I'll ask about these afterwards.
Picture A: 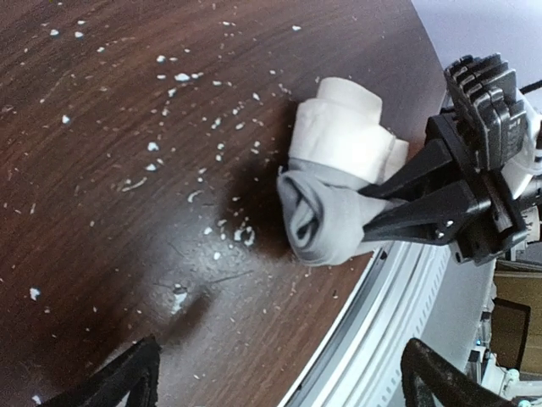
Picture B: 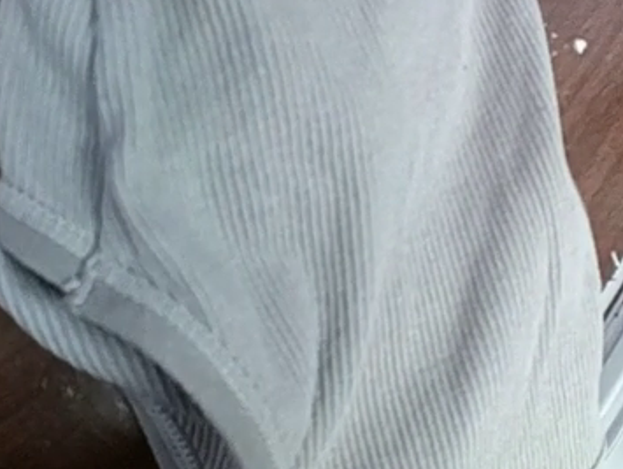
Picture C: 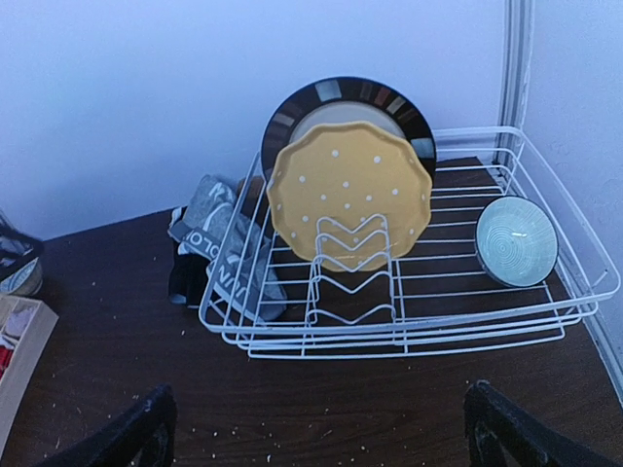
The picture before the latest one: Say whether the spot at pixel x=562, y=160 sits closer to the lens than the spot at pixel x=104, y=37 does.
Nope
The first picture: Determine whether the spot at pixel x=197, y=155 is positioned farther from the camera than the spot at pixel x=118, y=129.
Yep
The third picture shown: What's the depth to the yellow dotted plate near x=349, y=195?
I'd say 15.4 in.
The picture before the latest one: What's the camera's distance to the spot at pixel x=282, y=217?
Estimated at 4.4 in.
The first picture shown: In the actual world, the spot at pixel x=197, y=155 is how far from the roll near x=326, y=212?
Looks like 2.7 in.
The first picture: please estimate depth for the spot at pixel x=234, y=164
Maybe 5.8 in.
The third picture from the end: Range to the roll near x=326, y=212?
It's roughly 5.3 in from the lens.
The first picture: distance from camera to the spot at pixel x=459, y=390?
It's about 2.2 in away.
